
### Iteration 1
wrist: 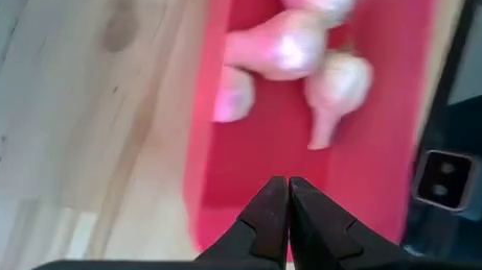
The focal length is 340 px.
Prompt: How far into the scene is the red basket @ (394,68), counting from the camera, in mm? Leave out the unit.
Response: 260


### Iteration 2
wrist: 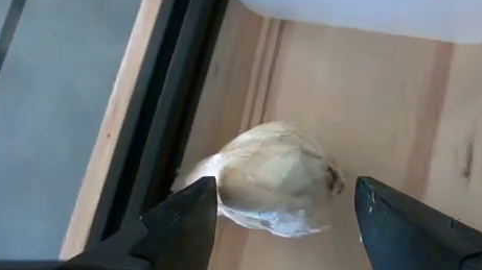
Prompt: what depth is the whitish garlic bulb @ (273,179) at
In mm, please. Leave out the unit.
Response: 106

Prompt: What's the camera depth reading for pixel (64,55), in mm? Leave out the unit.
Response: 1332


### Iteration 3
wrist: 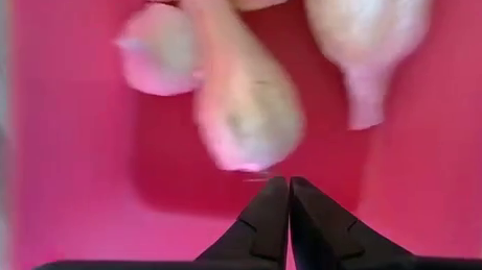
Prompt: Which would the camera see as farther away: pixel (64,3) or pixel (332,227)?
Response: pixel (64,3)

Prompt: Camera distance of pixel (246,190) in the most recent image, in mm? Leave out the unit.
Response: 152

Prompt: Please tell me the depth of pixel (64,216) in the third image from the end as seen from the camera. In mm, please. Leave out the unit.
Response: 195

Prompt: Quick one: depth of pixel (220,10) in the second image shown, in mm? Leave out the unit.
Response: 151

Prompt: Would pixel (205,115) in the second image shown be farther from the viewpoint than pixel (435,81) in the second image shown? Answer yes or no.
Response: yes

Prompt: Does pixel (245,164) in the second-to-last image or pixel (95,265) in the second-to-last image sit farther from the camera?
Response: pixel (245,164) in the second-to-last image

